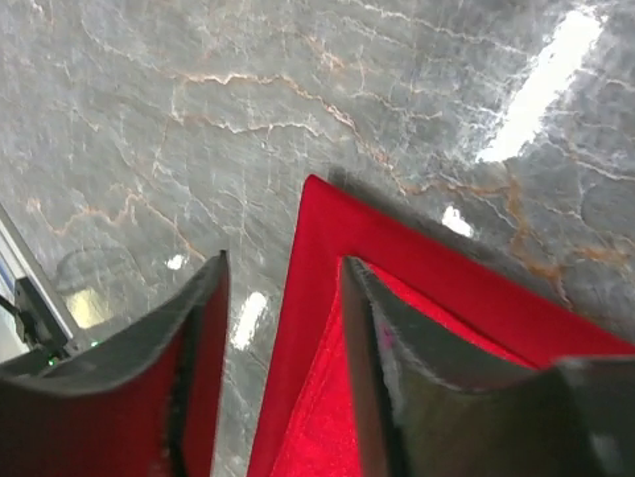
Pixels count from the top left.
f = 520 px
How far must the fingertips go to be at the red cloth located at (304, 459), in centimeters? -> 13 cm
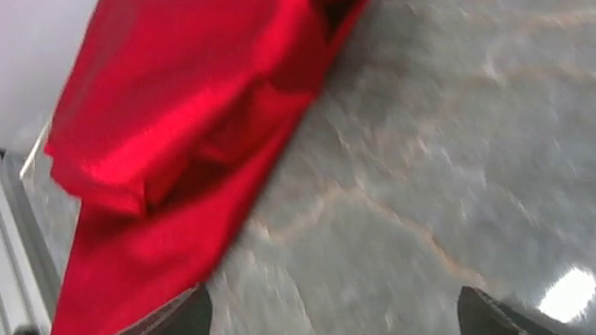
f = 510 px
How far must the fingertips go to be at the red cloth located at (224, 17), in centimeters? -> 12 cm
